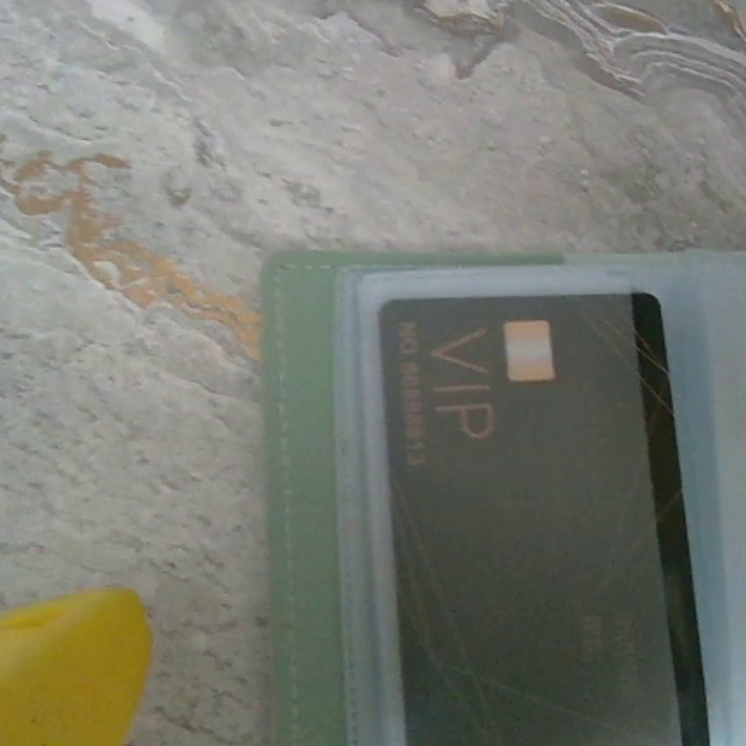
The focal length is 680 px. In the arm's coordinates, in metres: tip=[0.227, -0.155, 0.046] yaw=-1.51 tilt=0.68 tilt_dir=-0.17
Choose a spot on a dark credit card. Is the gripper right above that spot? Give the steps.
Dark credit card: at (553, 648)
Spot straight below the gripper: (455, 605)
Gap right in the image ≈ 0.018 m
Gap up in the image ≈ -0.008 m
Image right, in the arm's axes = (cos(yaw), sin(yaw)) = (cos(-1.51), sin(-1.51)) = (0.061, -0.998)
Image up, in the arm's axes = (-sin(yaw), cos(yaw)) = (0.998, 0.061)
Move = gap right · image right + gap up · image up = 0.018 · (0.061, -0.998) + (-0.008) · (0.998, 0.061) = (-0.007, -0.018) m
Target = tip + move = (0.227, -0.155) + (-0.007, -0.018) = (0.220, -0.173) m
Distance to move = √((-0.007)² + (-0.018)²) = 0.019 m
Lined up (within 0.02 m)? 0.019 < 0.02, so yes
